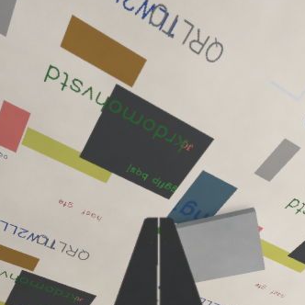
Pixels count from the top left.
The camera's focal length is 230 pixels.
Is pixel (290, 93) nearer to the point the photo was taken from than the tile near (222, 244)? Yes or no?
Yes.
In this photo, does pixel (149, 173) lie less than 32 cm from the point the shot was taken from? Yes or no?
Yes.
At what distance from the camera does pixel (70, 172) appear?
18.0 cm.
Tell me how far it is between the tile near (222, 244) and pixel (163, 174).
8.6 cm.
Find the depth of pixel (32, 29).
13.3 cm.
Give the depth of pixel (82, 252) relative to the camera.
22.1 cm.
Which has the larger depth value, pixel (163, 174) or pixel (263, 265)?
Pixel (263, 265).
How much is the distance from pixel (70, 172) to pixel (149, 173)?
6.0 cm.
